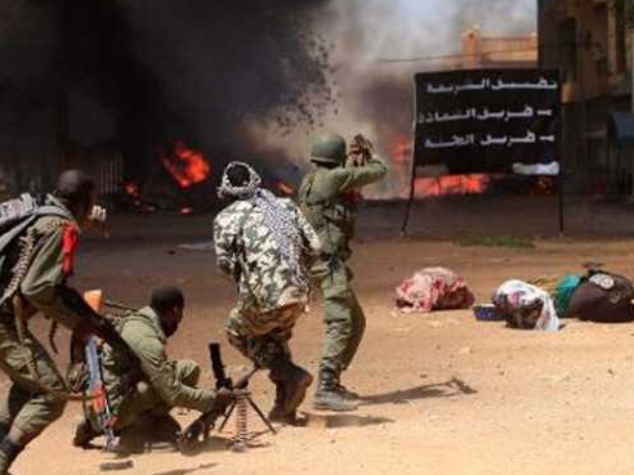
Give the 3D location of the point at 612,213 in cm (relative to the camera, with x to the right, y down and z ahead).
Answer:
(640, -53, 2689)

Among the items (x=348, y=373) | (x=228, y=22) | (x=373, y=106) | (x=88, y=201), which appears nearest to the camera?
(x=88, y=201)

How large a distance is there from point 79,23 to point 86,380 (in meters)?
27.2

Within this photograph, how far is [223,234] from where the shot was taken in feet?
19.2

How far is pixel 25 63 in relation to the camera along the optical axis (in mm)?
31718

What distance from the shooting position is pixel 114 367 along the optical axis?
5.55 metres

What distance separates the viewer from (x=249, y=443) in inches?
227

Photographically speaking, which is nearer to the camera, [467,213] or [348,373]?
[348,373]

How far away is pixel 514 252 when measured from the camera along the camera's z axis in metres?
15.8

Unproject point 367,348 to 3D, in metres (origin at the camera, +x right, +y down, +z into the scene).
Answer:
(0.35, 0.77, 8.65)

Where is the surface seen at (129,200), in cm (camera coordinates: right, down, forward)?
(-460, -92, 3071)

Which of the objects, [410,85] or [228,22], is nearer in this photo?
[228,22]

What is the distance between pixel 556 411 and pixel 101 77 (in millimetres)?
26744

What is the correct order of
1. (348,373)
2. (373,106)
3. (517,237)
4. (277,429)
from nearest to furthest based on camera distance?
(277,429) < (348,373) < (517,237) < (373,106)

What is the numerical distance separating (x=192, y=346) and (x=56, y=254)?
4268 millimetres

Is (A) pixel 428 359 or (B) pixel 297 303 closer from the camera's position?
(B) pixel 297 303

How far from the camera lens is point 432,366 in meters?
7.82

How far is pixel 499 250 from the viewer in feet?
53.1

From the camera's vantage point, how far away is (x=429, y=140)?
18978 millimetres

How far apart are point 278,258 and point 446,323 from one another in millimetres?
4125

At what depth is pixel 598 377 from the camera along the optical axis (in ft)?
23.3

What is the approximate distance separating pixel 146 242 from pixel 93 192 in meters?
14.7

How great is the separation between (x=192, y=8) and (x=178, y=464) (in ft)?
90.8
